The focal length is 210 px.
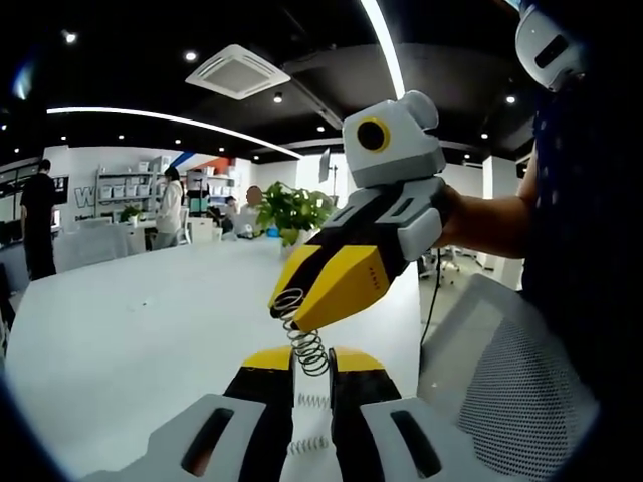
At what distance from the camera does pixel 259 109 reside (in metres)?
3.651

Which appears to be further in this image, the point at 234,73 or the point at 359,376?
the point at 234,73

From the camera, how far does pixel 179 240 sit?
2.112m

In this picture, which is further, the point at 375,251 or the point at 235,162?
the point at 235,162

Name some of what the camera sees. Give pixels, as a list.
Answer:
- spring [305,336]

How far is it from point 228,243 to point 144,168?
468.5 centimetres

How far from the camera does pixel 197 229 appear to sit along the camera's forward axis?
2771 mm

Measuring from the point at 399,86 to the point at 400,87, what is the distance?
0.070 ft

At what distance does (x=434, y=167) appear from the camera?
130mm

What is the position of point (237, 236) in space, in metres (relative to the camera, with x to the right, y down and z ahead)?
(-0.543, -0.078, 1.367)

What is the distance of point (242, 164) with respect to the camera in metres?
5.990

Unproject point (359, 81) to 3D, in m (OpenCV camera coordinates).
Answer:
(0.667, -2.684, 2.607)

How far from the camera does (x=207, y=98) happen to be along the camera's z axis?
9.361 ft

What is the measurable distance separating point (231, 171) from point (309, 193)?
593.4 cm

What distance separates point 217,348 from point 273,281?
1.134ft

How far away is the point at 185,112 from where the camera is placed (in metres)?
3.112

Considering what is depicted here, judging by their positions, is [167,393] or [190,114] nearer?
[167,393]

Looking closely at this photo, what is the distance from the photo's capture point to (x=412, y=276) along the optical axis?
2.374 ft
